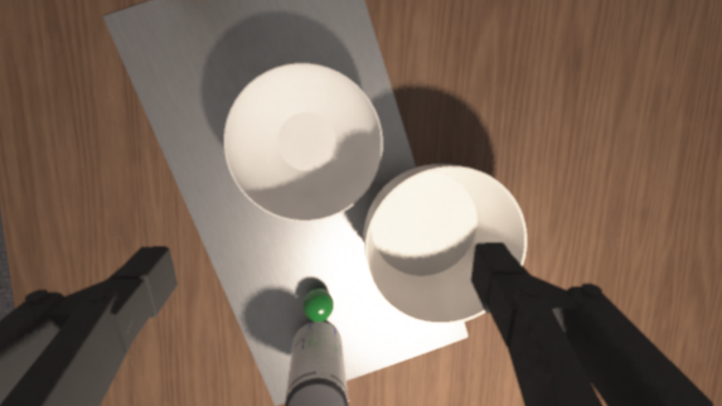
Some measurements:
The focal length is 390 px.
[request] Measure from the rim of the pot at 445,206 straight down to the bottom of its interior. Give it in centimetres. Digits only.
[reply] 9
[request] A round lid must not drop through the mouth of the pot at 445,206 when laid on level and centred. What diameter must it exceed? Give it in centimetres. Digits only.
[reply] 17
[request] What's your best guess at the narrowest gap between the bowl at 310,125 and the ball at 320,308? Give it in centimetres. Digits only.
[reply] 11
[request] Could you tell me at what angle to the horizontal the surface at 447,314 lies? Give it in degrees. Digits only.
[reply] 88
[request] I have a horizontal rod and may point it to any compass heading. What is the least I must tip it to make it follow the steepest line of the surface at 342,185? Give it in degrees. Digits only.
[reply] 46
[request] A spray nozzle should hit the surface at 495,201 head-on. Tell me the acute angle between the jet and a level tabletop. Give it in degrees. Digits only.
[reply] 9
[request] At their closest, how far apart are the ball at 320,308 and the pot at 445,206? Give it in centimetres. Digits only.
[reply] 7
